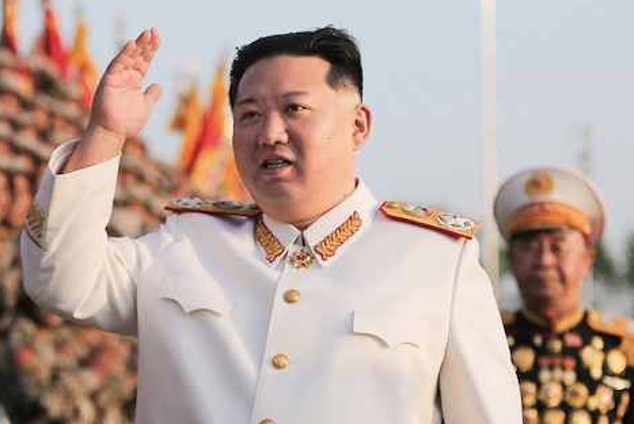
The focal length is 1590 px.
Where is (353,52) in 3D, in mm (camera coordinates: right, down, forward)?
(77, -338, 3386)

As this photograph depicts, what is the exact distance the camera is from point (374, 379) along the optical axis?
3176 mm

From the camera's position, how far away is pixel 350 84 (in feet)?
11.1

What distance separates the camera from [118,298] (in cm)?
332

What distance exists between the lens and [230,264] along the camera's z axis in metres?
3.40

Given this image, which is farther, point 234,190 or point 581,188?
point 234,190

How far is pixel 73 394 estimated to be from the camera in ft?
28.8

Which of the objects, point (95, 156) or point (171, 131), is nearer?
point (95, 156)

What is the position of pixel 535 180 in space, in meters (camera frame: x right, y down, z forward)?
(0.78, -0.11, 5.77)

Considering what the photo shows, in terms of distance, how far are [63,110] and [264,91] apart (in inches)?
630

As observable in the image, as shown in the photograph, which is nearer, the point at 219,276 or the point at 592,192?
the point at 219,276

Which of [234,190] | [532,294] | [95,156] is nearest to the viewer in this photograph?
[95,156]

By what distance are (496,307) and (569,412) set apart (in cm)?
227

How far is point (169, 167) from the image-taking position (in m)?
27.3

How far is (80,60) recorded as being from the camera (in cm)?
2726

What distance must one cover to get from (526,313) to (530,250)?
9.1 inches

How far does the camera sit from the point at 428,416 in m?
3.25

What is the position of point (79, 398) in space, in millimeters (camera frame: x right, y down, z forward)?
(-1329, 1046, 8866)

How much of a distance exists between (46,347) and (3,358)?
0.84 feet

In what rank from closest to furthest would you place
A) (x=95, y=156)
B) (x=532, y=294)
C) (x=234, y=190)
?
1. (x=95, y=156)
2. (x=532, y=294)
3. (x=234, y=190)

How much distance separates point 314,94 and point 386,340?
0.52m

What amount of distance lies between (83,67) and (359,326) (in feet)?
80.8

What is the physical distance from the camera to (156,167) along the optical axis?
25608mm
